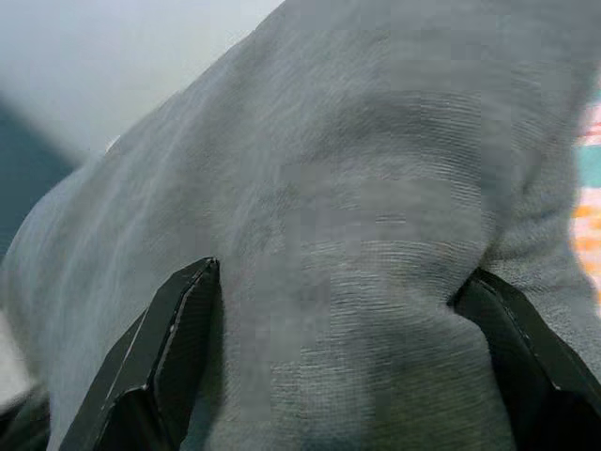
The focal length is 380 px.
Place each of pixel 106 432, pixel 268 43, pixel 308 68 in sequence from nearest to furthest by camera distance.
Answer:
pixel 106 432 < pixel 308 68 < pixel 268 43

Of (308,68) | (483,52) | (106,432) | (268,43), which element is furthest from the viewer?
(268,43)

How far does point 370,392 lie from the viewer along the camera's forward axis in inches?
2.69

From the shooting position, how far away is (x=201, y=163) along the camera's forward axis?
130mm

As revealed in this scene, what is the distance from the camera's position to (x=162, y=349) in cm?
7.2

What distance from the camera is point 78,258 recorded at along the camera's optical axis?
15.4 centimetres

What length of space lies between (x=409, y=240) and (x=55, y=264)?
16.0cm

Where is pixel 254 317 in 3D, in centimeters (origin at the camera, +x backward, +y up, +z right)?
(-8.7, -2.2, -1.0)

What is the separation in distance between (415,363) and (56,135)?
1153mm

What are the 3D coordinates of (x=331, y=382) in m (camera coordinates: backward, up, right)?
(-0.069, -0.029, 0.006)

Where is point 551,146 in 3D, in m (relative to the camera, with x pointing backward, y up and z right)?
(-0.091, 0.018, 0.061)

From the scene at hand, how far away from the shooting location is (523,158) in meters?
0.09

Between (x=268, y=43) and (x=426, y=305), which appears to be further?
(x=268, y=43)

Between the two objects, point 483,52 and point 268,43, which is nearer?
point 483,52

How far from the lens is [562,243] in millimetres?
97

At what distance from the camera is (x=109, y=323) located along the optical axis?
0.12 meters

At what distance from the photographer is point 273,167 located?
102 millimetres

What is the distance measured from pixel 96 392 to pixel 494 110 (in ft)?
0.32

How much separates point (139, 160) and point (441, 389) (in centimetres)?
14.5

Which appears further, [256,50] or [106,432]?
[256,50]

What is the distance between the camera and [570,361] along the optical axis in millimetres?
70

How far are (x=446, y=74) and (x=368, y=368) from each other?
0.06m

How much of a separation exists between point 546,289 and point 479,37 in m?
0.06
